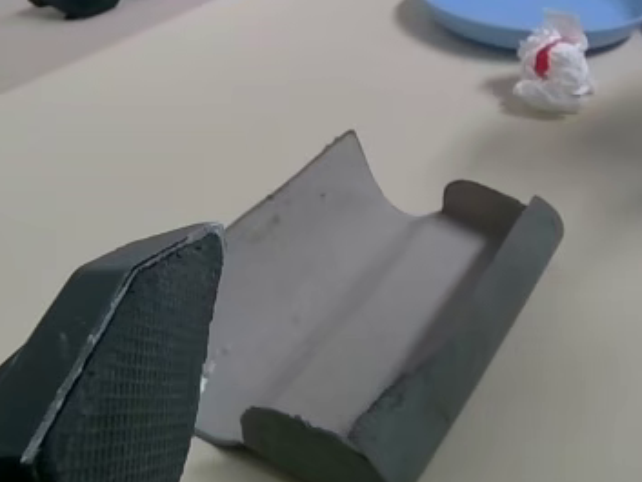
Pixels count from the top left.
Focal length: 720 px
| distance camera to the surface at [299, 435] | 8.9 inches. |
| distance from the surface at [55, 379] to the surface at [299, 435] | 6.7 inches. |
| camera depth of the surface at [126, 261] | 3.2 inches. |
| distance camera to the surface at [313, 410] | 10.1 inches. |
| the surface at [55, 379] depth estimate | 2.6 inches. |
